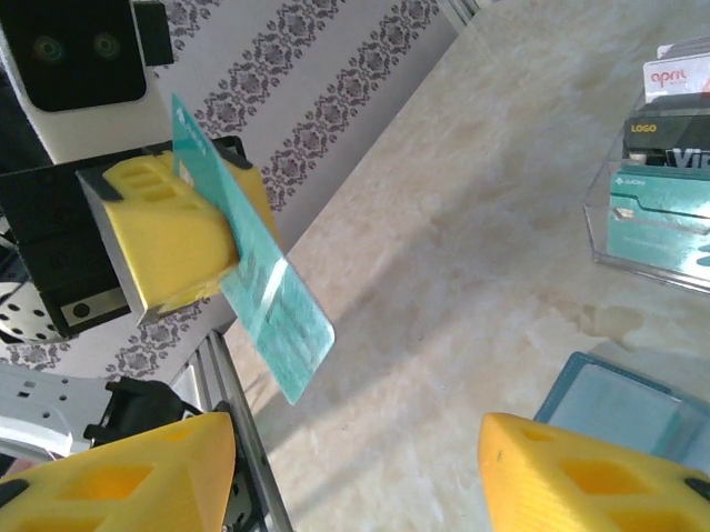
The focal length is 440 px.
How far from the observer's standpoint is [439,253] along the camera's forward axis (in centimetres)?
44.2

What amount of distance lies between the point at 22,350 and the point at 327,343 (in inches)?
29.77

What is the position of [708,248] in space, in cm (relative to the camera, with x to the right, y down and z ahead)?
(19.2, -1.0, 23.6)

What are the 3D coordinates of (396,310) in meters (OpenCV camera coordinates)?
(0.041, 0.045, 0.438)

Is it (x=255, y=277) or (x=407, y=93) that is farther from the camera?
(x=407, y=93)

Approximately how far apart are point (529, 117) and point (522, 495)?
468 millimetres

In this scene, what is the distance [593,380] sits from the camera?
256 millimetres

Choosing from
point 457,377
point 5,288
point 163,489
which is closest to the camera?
point 163,489

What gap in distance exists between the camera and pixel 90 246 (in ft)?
0.563

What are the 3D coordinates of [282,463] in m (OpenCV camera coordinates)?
(-0.071, 0.194, 0.425)

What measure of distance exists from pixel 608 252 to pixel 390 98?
587 mm

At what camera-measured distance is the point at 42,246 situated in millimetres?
162

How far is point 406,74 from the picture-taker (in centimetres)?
79.2

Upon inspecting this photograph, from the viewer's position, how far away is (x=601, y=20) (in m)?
0.472

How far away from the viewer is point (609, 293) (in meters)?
0.289

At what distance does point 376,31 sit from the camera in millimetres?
750

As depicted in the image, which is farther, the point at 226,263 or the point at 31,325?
the point at 31,325

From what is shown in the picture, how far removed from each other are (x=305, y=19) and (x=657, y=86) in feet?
1.904

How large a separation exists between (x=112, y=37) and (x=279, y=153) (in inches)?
23.17

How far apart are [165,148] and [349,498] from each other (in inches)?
11.70

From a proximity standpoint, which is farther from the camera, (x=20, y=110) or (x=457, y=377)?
(x=457, y=377)

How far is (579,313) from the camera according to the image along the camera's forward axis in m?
0.296

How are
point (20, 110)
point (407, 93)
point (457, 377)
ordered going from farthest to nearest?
point (407, 93) > point (457, 377) > point (20, 110)
